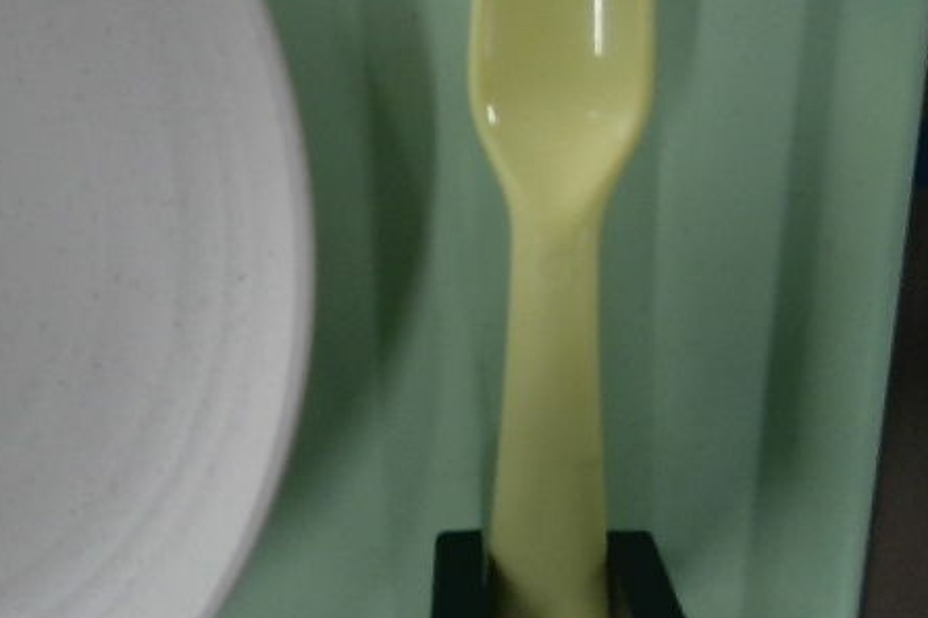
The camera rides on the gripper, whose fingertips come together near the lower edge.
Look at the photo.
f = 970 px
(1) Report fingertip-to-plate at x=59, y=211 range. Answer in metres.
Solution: 0.101 m.
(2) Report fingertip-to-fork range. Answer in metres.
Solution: 0.092 m.
